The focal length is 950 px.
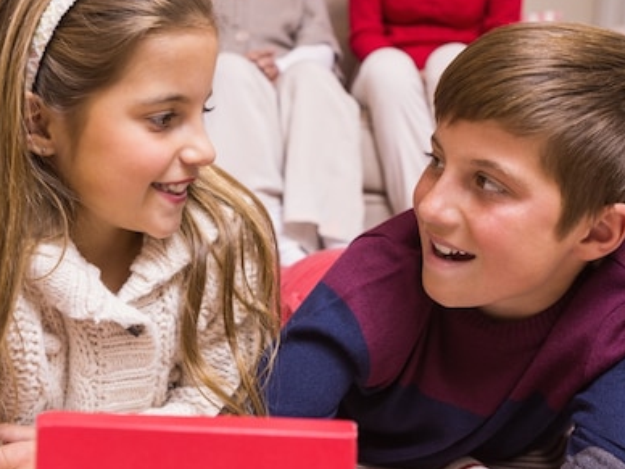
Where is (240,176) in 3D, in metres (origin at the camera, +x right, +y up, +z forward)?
(-0.13, 0.10, 1.65)

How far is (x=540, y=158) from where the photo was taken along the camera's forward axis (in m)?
0.76

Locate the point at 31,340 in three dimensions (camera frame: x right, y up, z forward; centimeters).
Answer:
(-23, -9, 76)

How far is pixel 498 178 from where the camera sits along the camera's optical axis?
0.77m

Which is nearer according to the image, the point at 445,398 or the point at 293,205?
the point at 445,398

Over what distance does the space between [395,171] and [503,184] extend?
1.03m

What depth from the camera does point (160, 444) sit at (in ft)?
1.71

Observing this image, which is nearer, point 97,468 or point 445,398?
point 97,468

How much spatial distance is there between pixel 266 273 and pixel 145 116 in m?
0.22

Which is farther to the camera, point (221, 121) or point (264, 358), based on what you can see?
point (221, 121)

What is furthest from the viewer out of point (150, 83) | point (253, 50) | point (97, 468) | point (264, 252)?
point (253, 50)

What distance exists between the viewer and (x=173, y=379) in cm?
91

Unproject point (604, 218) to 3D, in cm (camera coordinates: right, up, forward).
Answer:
(24, 1, 81)

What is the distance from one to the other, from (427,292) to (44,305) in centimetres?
33

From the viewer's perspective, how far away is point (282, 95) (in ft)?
5.88

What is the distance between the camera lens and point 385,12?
2.20 metres

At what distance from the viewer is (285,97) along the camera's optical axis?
178 cm

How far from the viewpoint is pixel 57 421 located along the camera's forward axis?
52 centimetres

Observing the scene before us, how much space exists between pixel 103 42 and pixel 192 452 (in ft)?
1.21

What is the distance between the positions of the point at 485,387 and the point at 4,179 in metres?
0.45

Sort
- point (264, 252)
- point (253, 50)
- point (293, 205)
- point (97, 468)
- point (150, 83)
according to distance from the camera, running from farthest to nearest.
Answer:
point (253, 50)
point (293, 205)
point (264, 252)
point (150, 83)
point (97, 468)

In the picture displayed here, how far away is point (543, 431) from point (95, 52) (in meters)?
0.56

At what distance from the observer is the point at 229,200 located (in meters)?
0.90
